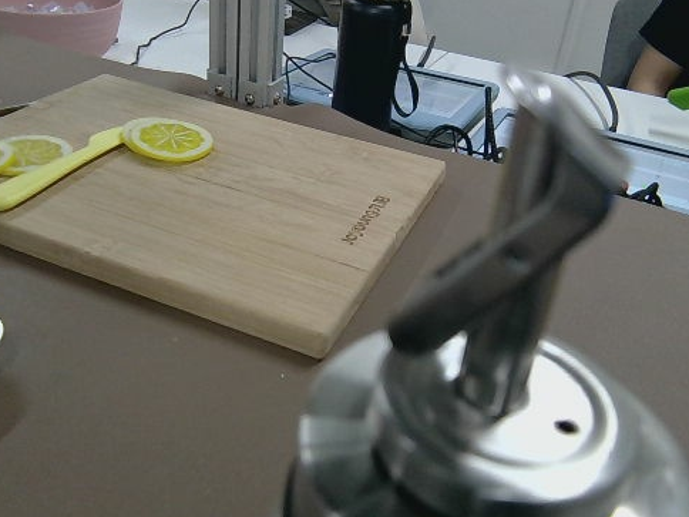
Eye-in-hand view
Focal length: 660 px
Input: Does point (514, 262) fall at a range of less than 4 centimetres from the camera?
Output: No
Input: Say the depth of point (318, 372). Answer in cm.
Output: 32.9 centimetres
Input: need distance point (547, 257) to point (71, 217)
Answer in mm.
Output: 372 millimetres
